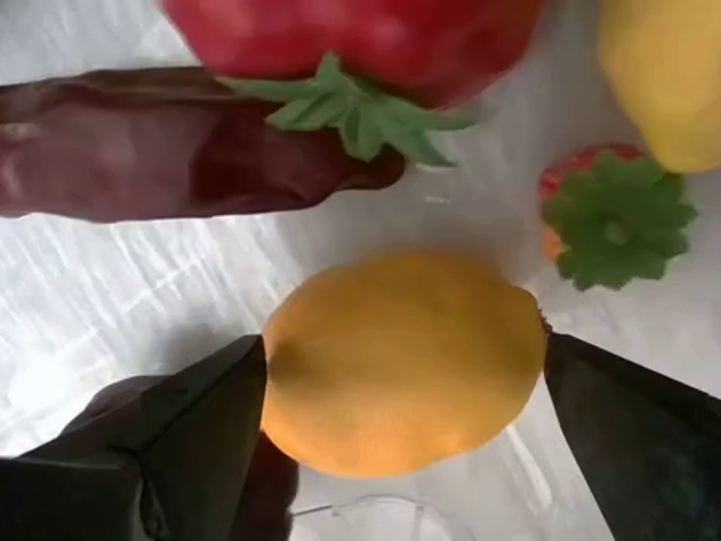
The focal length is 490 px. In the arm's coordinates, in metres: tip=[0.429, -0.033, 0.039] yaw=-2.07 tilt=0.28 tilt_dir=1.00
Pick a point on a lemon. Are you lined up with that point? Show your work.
Lemon: pixel (401, 365)
Spot straight below the gripper: (405, 359)
Error right in the picture ≈ 0.001 m
Error up in the picture ≈ 0.005 m
Picture right, in the arm's axes = (cos(yaw), sin(yaw)) = (cos(-2.07), sin(-2.07)) = (-0.479, -0.878)
Picture up, in the arm's axes = (-sin(yaw), cos(yaw)) = (0.878, -0.479)
Move = error right × picture right + error up × picture up = 0.001 × (-0.479, -0.878) + 0.005 × (0.878, -0.479) = (0.004, -0.003) m
New position = tip + move = (0.429, -0.033) + (0.004, -0.003) = (0.433, -0.036) m
Distance to move = √(0.004² + (-0.003)²) = 0.005 m
Lined up (within 0.02 m)? 0.005 < 0.02, so yes
